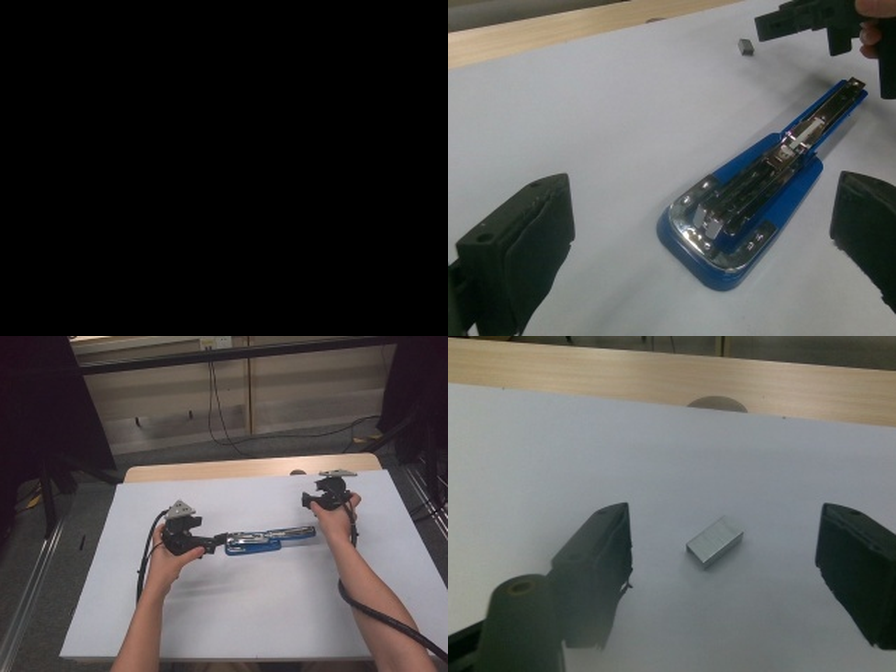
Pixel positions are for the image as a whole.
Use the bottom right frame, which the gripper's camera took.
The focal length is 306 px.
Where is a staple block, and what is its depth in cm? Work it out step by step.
Position in the image: (714, 541)
Edge pixels: (695, 556), (737, 523)
Span in pixels = √((737 - 695)² + (556 - 523)²) = 53 px
Actual span ≈ 2.5 cm
Depth = focal length × actual span / span in pixels = 306 × 2.5 / 53 = 14.4 cm
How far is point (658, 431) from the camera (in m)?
0.19
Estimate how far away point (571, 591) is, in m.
0.07
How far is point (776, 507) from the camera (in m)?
0.15
